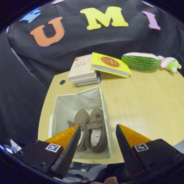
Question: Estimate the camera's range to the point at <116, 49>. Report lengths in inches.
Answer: About 25.2 inches.

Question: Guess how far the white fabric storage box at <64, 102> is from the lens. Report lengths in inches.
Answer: Somewhere near 14.2 inches.

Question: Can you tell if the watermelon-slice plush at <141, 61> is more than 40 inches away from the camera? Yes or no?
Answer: No.

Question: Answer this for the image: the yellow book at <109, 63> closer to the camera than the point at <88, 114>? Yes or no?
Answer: No.

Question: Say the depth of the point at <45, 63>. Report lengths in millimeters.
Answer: The depth is 728 millimeters.

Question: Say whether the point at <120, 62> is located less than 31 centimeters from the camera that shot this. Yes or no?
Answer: No.

